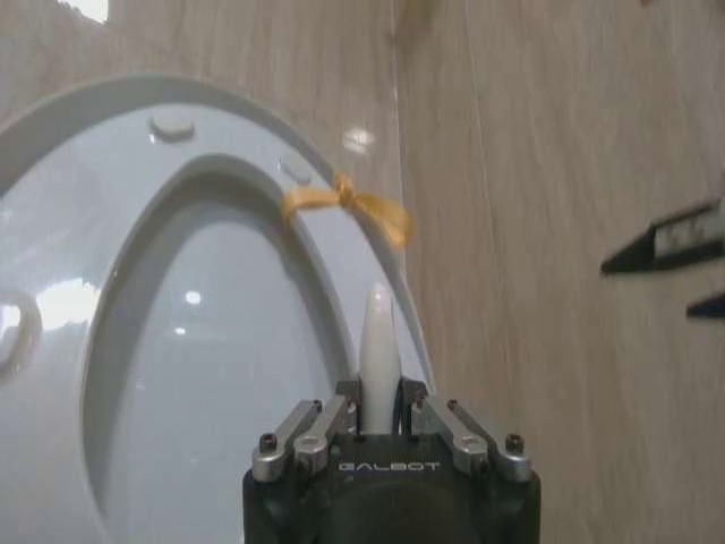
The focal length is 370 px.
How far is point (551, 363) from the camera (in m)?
0.609
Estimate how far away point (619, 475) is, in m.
0.505
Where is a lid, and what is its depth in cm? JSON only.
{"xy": [103, 226], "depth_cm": 27.8}
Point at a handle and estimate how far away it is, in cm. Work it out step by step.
Location: (375, 358)
Edge pixels: (359, 359), (400, 359)
Apparent size = 400 − 359 = 41 px
Physical size ≈ 2.1 cm
Depth = focal length × physical size ÷ apparent size = 370 × 2.1 ÷ 41 = 19.0 cm
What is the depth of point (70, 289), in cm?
24.2
